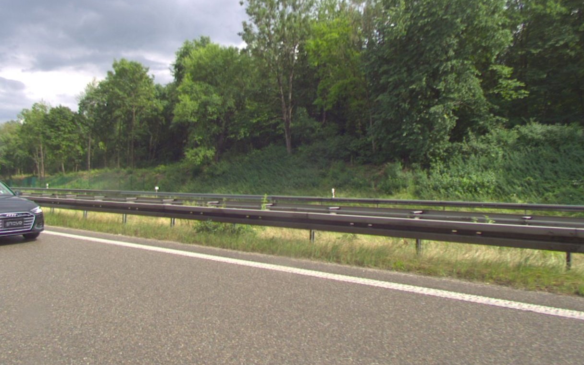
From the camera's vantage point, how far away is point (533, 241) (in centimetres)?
668

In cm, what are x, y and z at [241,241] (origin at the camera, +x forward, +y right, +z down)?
(926, -99, 111)

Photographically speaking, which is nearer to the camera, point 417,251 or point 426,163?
point 417,251

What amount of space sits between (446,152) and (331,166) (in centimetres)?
871

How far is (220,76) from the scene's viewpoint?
45.8 meters

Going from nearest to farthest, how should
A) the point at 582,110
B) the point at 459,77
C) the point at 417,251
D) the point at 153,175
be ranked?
the point at 417,251 < the point at 459,77 < the point at 582,110 < the point at 153,175

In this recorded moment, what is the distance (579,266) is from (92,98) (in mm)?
77664

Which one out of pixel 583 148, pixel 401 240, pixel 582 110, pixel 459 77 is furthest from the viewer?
pixel 582 110

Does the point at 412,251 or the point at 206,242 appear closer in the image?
the point at 412,251

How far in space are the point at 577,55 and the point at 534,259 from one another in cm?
4033

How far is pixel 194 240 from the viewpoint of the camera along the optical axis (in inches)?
386

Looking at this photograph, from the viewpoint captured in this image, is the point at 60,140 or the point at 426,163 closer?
the point at 426,163

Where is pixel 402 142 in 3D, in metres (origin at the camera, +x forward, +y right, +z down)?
(40.43, 8.88, -3.17)

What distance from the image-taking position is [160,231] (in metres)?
10.6

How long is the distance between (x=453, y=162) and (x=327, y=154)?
434 inches

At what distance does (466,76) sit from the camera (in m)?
33.7

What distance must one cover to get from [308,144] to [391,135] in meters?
12.8

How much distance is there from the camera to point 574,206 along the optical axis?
967 inches

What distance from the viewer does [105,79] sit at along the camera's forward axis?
248ft

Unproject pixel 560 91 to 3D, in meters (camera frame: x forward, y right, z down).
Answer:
(41.15, 21.44, -7.14)

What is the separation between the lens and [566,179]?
29020mm

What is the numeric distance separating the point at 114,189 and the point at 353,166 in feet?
90.5

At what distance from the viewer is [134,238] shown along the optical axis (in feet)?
35.2
